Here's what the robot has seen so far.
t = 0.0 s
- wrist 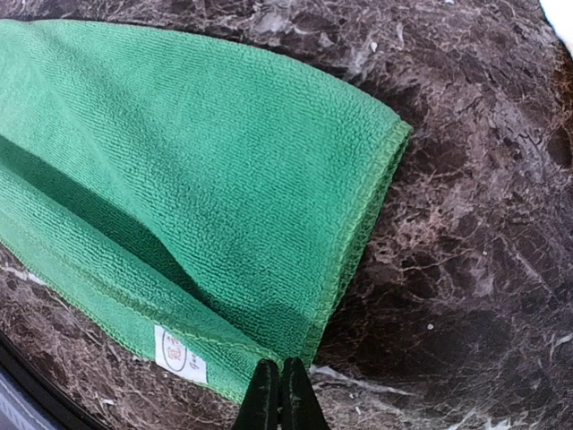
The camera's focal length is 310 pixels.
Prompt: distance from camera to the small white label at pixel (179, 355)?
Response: 0.119 meters

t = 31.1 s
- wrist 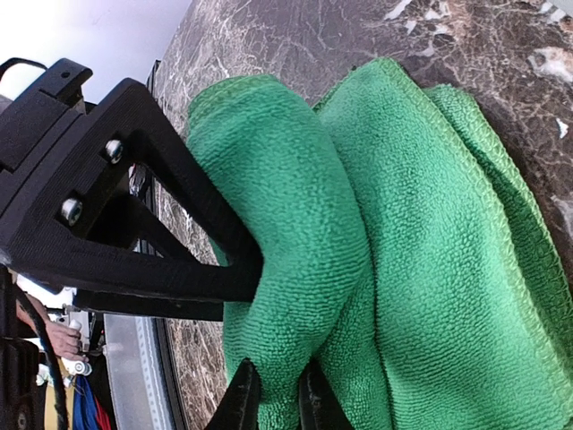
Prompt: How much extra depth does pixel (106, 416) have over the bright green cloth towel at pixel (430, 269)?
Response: 0.617 meters

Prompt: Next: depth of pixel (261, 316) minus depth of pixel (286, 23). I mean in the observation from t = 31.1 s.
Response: -0.097 meters

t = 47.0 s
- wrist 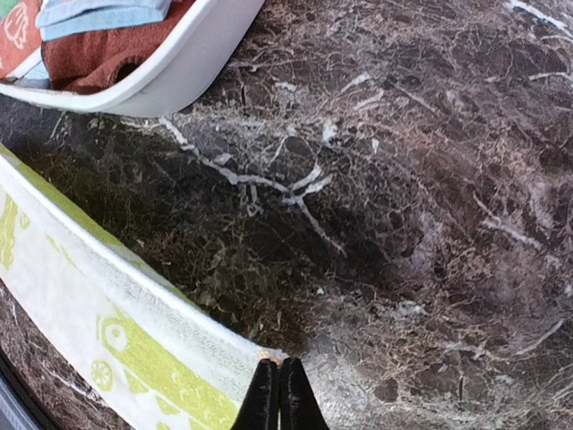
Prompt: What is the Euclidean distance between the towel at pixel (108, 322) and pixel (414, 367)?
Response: 0.236 meters

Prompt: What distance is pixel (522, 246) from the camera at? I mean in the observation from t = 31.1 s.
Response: 0.067 meters

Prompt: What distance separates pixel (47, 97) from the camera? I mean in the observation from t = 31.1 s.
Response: 0.071 meters

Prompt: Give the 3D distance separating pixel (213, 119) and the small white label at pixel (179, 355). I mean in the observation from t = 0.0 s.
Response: 0.099 meters

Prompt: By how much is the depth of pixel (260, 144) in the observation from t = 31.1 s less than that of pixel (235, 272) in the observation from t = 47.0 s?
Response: 0.107 meters

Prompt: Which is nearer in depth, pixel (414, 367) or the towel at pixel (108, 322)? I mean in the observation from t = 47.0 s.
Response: pixel (414, 367)

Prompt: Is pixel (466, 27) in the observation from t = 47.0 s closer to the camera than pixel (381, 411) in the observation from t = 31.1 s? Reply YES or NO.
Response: NO

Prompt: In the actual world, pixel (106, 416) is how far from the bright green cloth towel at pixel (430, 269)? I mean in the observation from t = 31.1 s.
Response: 1.030 meters

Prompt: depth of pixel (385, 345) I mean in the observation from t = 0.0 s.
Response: 0.110 meters

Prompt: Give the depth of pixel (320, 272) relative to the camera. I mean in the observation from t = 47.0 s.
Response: 0.182 meters

